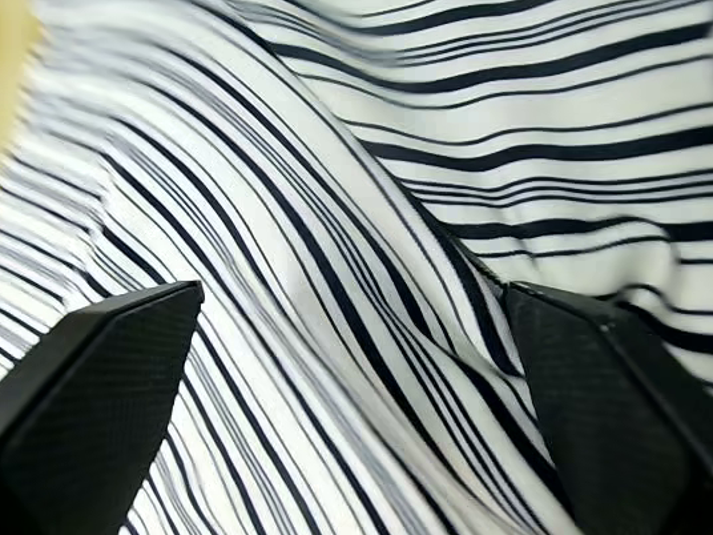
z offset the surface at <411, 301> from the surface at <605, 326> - 5 cm.
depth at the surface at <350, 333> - 12 cm.
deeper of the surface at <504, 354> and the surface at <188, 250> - The surface at <188, 250>.
